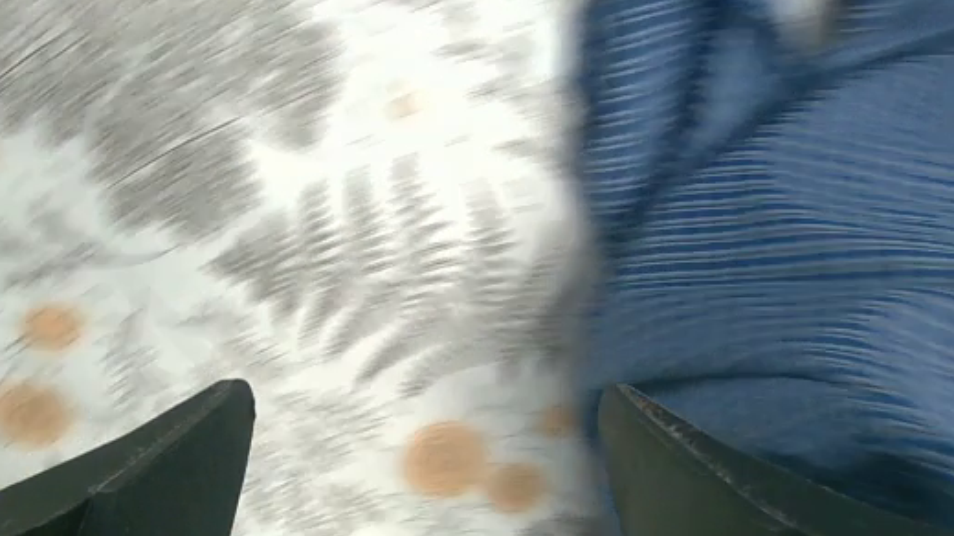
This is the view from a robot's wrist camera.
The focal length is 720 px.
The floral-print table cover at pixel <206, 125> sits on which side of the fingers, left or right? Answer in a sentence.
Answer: Compared with the jaws, the floral-print table cover at pixel <206, 125> is off to the left.
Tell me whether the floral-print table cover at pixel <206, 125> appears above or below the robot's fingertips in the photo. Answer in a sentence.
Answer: The floral-print table cover at pixel <206, 125> appears above the robot's fingertips in the photo.
